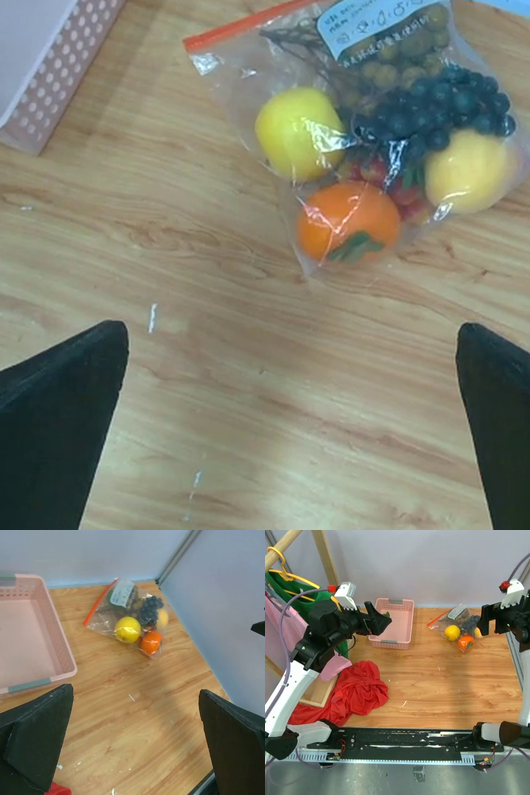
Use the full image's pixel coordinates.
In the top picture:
[request] How far does the arm still need to advance before the fingertips are even with the bag at column 383, row 31? Use a full sentence.
[reply] In the pointing direction, the distance still to close between the jaws and the bag at column 383, row 31 is 37.2 cm.
[request] In which lateral direction, left or right, does the bag at column 383, row 31 sit relative to the gripper? Use a full sentence.
[reply] The bag at column 383, row 31 is positioned to the gripper's right.
